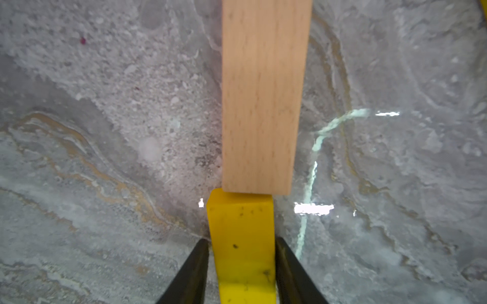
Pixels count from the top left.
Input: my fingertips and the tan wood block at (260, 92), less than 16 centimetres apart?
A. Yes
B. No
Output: A
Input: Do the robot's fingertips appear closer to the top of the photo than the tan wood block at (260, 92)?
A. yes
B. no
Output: B
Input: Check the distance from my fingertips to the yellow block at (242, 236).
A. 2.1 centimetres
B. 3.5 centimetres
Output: A
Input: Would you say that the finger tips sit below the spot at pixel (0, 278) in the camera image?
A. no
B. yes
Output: A
